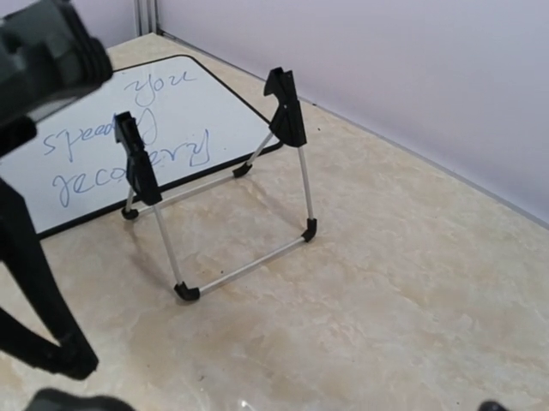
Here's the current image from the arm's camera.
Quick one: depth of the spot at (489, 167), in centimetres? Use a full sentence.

The camera's distance to the spot at (489, 167) comes out to 54.7 centimeters.

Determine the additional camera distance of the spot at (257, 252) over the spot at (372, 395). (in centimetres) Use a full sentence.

The front-to-back separation from the spot at (372, 395) back to the spot at (257, 252) is 9.9 centimeters.

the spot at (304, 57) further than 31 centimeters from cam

Yes

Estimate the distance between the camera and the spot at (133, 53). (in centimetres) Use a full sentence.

Measured from the camera, the spot at (133, 53) is 72.7 centimeters away.

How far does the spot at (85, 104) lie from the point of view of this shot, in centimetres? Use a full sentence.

From the viewpoint of this photo, the spot at (85, 104) is 59.7 centimeters away.

